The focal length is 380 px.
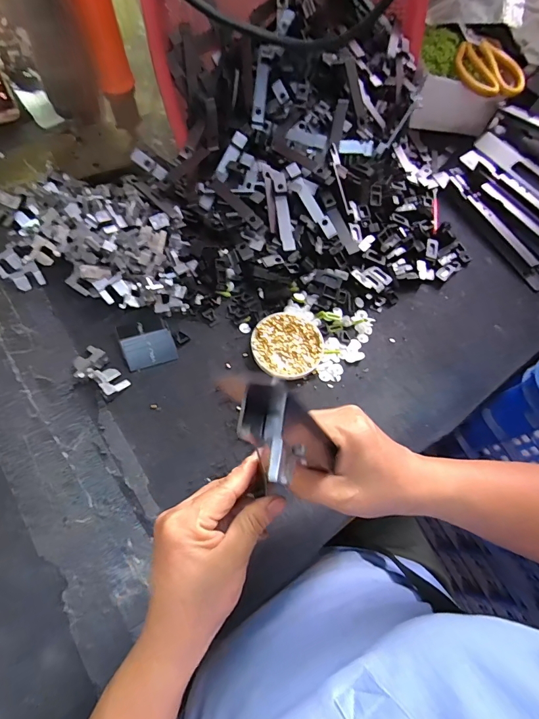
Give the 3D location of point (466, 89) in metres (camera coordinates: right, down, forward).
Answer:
(0.279, -0.384, 0.546)

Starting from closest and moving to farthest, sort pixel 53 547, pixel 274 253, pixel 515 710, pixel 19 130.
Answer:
pixel 515 710
pixel 53 547
pixel 274 253
pixel 19 130

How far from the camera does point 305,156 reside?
1.593 feet

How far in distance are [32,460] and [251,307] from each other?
0.860 ft

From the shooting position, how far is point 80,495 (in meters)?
0.340

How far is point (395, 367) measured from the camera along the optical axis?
0.426 meters

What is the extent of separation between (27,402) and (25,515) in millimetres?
105

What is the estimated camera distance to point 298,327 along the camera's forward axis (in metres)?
0.431

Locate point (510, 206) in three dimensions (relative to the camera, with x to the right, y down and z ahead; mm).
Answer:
(322, -205, 515)

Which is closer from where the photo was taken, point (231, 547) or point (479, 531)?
point (231, 547)

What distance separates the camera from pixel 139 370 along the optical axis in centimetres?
39.8

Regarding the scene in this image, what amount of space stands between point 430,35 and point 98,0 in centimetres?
46.9

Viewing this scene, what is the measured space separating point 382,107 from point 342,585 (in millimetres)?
589

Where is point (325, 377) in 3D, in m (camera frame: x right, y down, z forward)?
(0.060, 0.019, 0.413)

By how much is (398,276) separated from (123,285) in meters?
0.322

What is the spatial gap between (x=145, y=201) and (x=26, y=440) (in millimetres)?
283

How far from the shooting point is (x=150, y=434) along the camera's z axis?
370mm

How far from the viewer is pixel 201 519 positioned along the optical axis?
0.778 ft

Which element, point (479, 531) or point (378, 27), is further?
point (378, 27)

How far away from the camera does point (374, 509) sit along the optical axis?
0.246 meters

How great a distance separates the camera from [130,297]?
42.5 centimetres

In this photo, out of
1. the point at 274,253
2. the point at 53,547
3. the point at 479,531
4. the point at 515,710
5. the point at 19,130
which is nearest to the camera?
the point at 515,710
